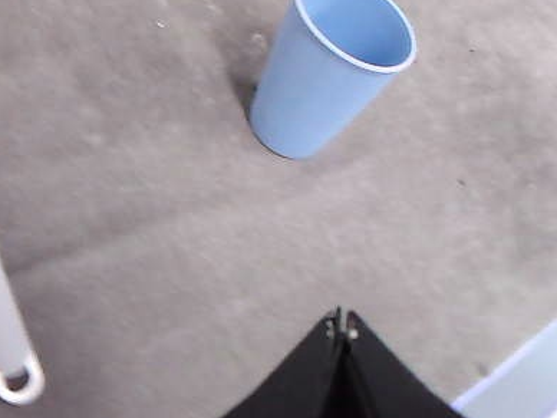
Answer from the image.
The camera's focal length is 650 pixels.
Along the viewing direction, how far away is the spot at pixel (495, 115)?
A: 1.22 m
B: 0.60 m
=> B: 0.60 m
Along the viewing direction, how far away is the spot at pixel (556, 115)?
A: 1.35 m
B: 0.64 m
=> B: 0.64 m
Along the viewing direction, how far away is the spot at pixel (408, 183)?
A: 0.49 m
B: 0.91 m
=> A: 0.49 m
